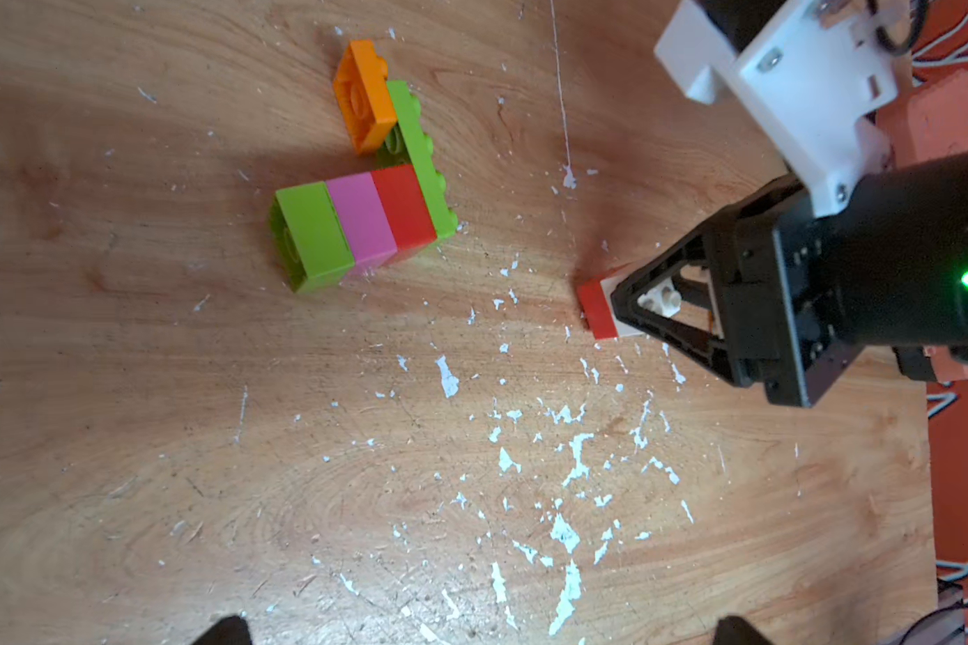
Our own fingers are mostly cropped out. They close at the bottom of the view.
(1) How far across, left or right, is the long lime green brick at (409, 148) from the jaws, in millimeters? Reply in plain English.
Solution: Centering the tool tip on the long lime green brick at (409, 148) calls for a sideways translation of 30 mm to the left.
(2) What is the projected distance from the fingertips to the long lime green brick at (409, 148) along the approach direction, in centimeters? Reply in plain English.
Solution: The fingertips would draw even with the long lime green brick at (409, 148) after a forward move of 15.6 cm.
